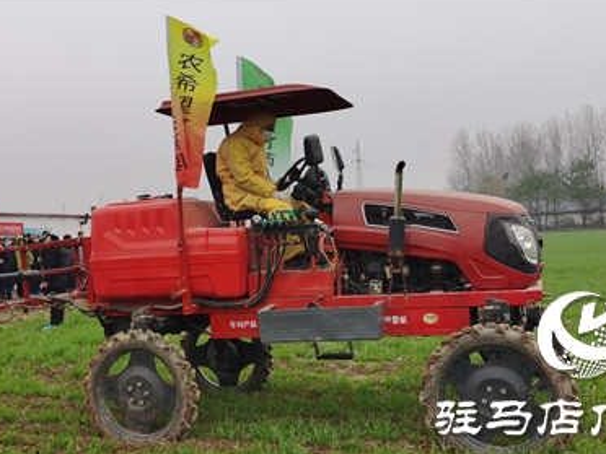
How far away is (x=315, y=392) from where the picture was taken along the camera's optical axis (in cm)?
711

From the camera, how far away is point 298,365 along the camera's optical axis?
8407 mm

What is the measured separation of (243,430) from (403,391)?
1.97 m

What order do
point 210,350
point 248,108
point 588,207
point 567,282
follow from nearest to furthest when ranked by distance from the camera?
point 248,108, point 210,350, point 567,282, point 588,207

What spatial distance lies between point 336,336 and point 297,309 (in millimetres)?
352

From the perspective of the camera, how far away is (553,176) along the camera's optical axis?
71.2 m

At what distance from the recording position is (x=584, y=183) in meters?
70.7

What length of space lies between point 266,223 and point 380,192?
0.92m

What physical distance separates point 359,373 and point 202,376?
5.72 feet

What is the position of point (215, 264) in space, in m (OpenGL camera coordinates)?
(-0.68, -0.29, -5.59)

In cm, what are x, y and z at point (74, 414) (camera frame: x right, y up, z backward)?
(-204, -168, -633)

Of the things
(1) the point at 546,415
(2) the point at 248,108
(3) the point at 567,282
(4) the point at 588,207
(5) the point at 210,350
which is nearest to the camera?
(1) the point at 546,415

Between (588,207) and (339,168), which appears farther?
(588,207)

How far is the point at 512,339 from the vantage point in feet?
16.4

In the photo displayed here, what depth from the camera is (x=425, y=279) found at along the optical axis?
575 centimetres

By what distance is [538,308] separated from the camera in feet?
18.5

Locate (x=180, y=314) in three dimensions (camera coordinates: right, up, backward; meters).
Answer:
(-1.03, -0.73, -5.98)

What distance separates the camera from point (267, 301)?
5678 millimetres

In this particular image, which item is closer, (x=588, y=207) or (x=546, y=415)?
(x=546, y=415)

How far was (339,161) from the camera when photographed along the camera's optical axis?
247 inches

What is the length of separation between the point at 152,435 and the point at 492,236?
9.59ft

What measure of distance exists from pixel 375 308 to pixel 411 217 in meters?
0.80

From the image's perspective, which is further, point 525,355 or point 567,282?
point 567,282
